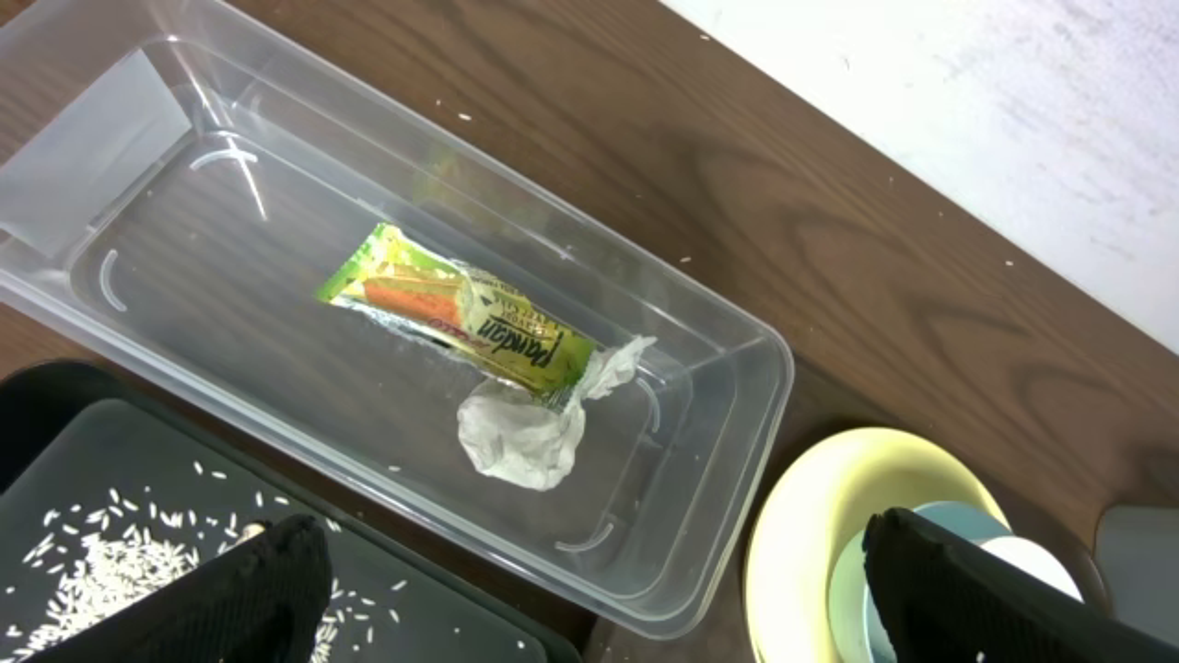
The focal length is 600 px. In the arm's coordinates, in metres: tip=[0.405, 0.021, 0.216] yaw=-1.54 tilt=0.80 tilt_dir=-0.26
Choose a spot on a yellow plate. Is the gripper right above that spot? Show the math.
Yellow plate: at (870, 470)
Where the gripper would land: (484, 529)
Error right in the picture: about 0.234 m
Error up in the picture: about 0.033 m
Picture right, in the arm's axes = (cos(yaw), sin(yaw)) = (cos(-1.54), sin(-1.54)) = (0.031, -1.000)
Picture up, in the arm's axes = (-sin(yaw), cos(yaw)) = (1.000, 0.031)
Move = error right * picture right + error up * picture up = 0.234 * (0.031, -1.000) + 0.033 * (1.000, 0.031) = (0.040, -0.233) m
Goal = tip + move = (0.405, 0.021) + (0.040, -0.233) = (0.445, -0.212) m
Distance to move = sqrt(0.040^2 + (-0.233)^2) = 0.236 m
Lined up (within 0.02 m)? 0.236 >= 0.02, so no
